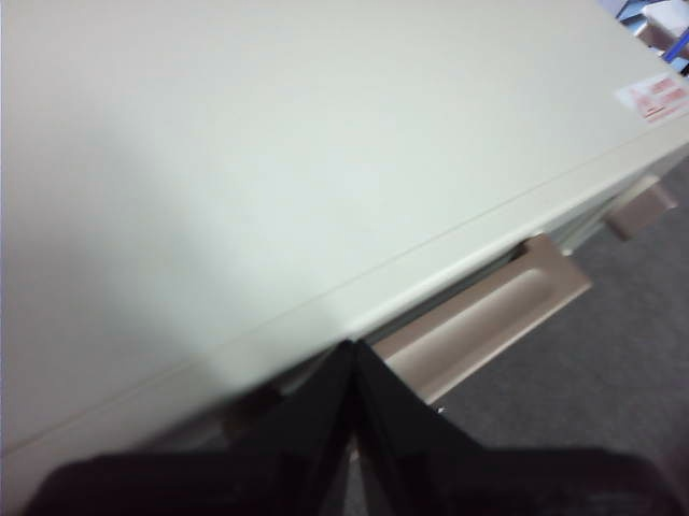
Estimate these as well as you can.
What's the front-to-back distance from the point at [348, 450] to the point at [96, 58], relative to the camera? Roughly is fine. Use a full sentence. Answer: Taking the point at [348, 450] as the reference, the point at [96, 58] is farther away by 44 mm.
Depth estimate for the point at [154, 68], please. Roughly is fine. Use a full sentence. Answer: From where the picture was taken, the point at [154, 68] is about 162 mm away.
From this vantage point, how far off is the point at [306, 434]? Roughly is fine. Use a full sentence. Answer: The range from the camera to the point at [306, 434] is 84 mm.
depth of the point at [395, 67]
Roughly is fine. Use a full sentence. Answer: The z-distance from the camera to the point at [395, 67] is 189 mm.
I need to know which is nearer the camera, the point at [398, 449] or the point at [269, 178]. Use a full sentence. Answer: Of the point at [269, 178] and the point at [398, 449], the one nearer the lens is the point at [398, 449].
